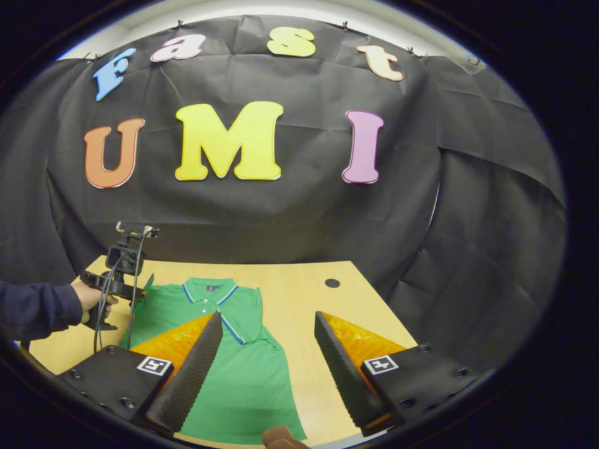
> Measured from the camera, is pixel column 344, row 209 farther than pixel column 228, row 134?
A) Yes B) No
A
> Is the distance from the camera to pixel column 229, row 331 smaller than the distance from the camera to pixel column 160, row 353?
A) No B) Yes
A
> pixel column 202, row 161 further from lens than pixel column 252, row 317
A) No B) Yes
B
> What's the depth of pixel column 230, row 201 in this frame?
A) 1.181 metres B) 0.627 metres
B
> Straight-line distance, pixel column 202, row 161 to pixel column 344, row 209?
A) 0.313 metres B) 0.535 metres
B
